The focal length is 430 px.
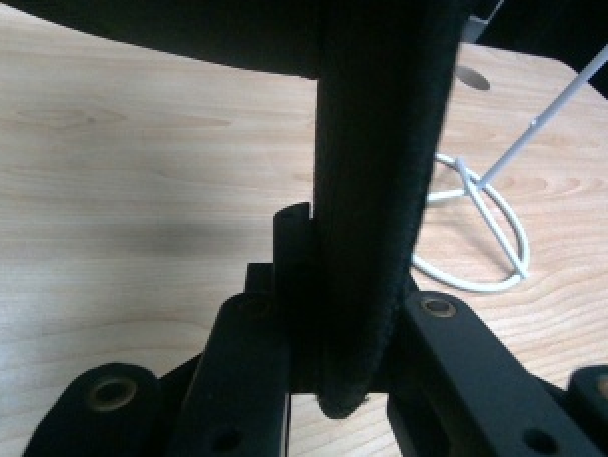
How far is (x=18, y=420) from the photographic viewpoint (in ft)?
0.520

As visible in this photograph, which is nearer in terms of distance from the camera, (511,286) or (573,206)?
(511,286)

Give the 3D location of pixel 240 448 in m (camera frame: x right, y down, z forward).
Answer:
(-0.007, 0.025, 0.049)

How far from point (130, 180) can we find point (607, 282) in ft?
1.166

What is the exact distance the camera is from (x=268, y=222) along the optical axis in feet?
0.865

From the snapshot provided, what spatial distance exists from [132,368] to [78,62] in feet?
0.991

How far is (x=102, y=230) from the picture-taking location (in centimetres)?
22.1

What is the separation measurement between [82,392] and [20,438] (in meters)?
0.137

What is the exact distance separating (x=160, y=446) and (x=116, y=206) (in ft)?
0.656

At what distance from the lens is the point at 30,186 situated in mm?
222

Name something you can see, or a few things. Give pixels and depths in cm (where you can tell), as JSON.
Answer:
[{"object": "rack", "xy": [523, 234], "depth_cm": 33.8}, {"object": "cap", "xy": [377, 186]}]

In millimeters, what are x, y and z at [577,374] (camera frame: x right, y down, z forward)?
(38, 20, 62)

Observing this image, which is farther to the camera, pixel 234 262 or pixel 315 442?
pixel 234 262

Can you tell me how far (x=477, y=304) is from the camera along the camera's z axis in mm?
281

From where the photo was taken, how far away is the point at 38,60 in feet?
0.926

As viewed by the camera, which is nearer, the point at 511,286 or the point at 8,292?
the point at 8,292

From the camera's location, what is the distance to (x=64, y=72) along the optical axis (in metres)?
0.284

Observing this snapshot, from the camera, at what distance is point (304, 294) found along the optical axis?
8.1 centimetres
